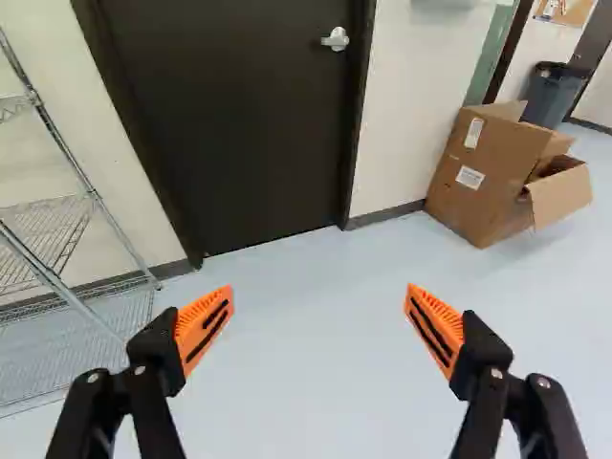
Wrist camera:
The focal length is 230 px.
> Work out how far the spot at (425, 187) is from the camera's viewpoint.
The camera is 162.4 centimeters from the spot at (425, 187).
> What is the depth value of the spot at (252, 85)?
About 96.9 centimeters from the camera.
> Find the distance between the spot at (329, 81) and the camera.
That's 105.3 centimeters.
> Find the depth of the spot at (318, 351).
Estimated at 95.8 centimeters.
